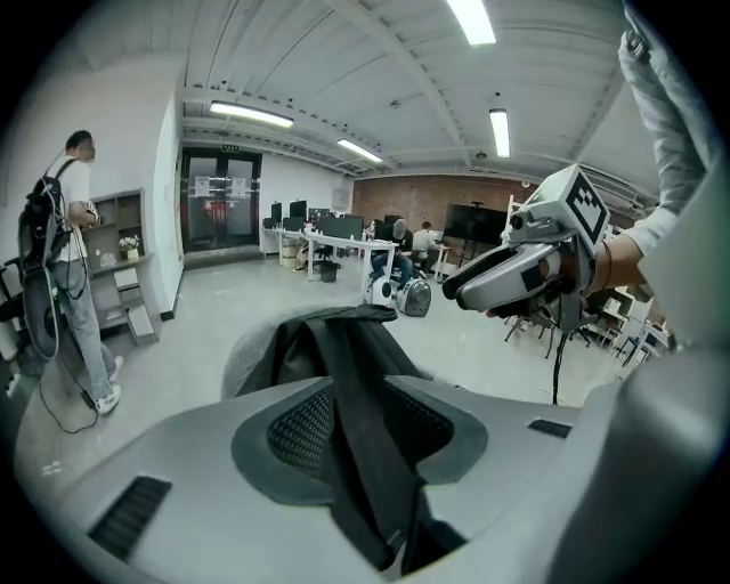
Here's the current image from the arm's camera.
Query: I'm trying to figure out how much farther back the point at <317, 272> is than the point at <322, 216>. Any idea? Answer in cm. Roughly is fine. Say it as you would aloud.
Result: forty-three centimetres
Query: I'm trying to figure out how much farther back the point at <381, 173> is than the point at <440, 289>. Any idea? Answer in cm. Roughly is fine. Say it as you would aloud.
Result: one hundred thirty-nine centimetres
Query: I'm trying to figure out how much farther back the point at <421, 217> is than the point at <285, 139>. Any idea? Answer in cm. Roughly is fine. Say it as you would aloud.
Result: one hundred forty-four centimetres
Query: the depth at the point at <251, 171>? Answer in cm. Roughly is fine. Say it as you would aloud.
Result: three hundred twenty-four centimetres
Query: Say how far the point at <440, 289> is from the point at <317, 272>. Answer in cm. Roughly is fine. Say it as you would aloud.
Result: two hundred thirty centimetres
